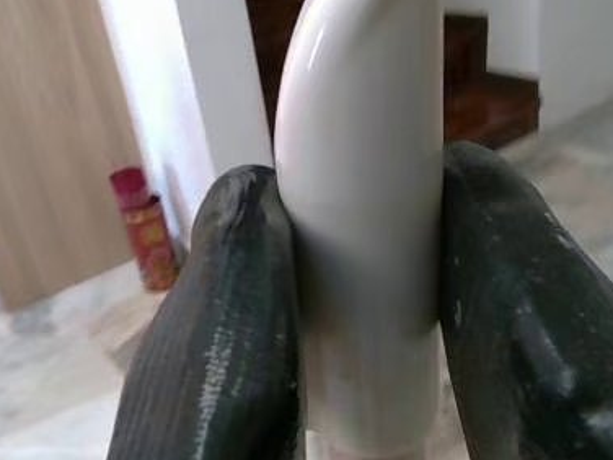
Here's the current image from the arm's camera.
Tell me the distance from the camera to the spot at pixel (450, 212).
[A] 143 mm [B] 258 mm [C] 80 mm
C

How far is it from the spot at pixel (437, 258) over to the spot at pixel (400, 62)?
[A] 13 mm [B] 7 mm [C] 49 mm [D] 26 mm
D

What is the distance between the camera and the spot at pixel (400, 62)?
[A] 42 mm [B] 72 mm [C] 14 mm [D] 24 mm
B

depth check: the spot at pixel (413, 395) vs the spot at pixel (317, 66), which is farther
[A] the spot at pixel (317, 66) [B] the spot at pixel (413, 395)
B

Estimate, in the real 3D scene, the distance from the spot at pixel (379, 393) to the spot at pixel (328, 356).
9 mm

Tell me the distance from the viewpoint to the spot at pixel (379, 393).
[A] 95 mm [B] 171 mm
A

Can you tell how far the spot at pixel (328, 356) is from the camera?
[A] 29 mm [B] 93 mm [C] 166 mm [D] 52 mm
B

